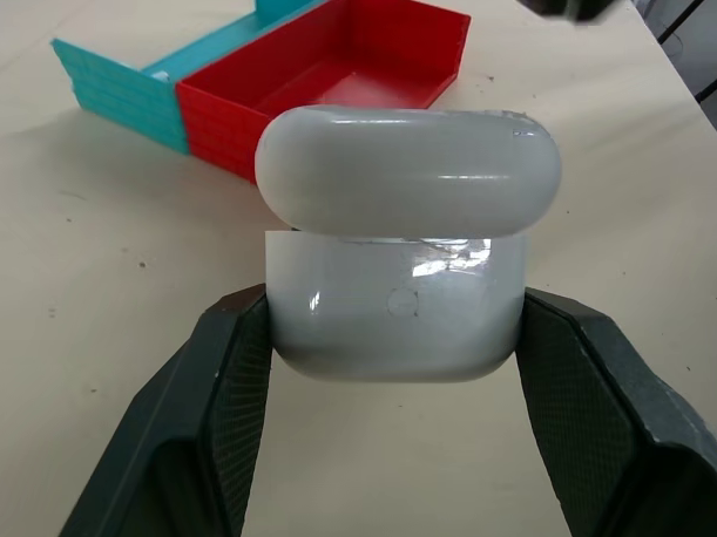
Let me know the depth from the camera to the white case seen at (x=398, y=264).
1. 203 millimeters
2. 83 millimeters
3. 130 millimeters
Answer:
2.
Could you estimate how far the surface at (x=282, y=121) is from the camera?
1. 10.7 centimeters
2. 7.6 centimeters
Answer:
2.
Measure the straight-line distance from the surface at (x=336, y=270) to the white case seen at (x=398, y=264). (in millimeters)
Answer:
11 millimeters
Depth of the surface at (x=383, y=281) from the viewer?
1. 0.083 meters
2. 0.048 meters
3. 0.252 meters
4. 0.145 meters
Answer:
1.
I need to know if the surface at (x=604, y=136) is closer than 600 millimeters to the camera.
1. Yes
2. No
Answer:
1.
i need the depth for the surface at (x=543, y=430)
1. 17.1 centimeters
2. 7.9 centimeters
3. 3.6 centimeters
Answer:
2.
